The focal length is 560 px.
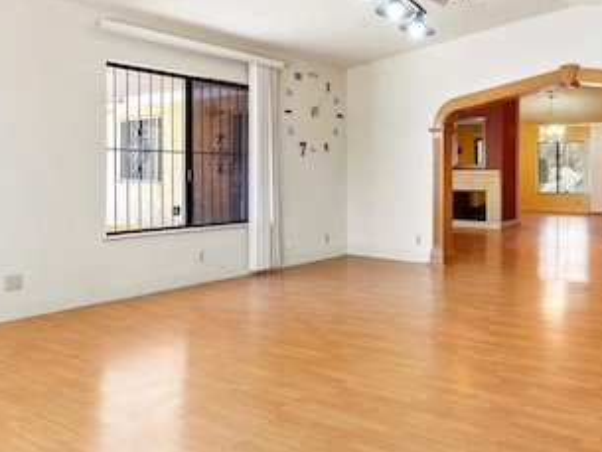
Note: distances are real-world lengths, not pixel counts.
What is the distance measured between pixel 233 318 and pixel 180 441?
222cm

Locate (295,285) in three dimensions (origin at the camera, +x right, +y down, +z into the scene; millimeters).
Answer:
(-23, 633, 6259)

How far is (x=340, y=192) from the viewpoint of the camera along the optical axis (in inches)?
325

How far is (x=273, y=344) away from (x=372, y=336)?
0.71m

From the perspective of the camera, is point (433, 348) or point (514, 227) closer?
point (433, 348)

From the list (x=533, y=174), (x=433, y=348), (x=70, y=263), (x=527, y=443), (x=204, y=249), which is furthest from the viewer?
(x=533, y=174)

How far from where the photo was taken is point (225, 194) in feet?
22.9

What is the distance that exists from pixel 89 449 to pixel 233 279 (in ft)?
13.5

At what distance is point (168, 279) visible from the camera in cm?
625

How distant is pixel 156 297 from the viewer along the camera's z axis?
5.86 m

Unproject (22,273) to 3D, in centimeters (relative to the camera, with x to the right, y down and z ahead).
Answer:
(-224, 37, 513)

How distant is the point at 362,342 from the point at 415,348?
402 mm

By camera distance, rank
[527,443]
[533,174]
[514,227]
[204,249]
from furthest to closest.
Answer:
[533,174]
[514,227]
[204,249]
[527,443]

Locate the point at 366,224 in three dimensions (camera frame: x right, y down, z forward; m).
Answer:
(0.98, -0.04, 8.13)

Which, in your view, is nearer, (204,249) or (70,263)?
(70,263)

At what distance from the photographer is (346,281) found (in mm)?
6355

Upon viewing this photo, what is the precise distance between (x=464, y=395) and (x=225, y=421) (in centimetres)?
123

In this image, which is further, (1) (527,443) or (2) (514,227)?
(2) (514,227)

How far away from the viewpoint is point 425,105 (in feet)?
24.1

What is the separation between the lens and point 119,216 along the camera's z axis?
6.05 metres

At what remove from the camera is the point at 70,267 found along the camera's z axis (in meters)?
5.43

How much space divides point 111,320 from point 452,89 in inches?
188

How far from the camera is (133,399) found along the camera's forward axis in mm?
3197
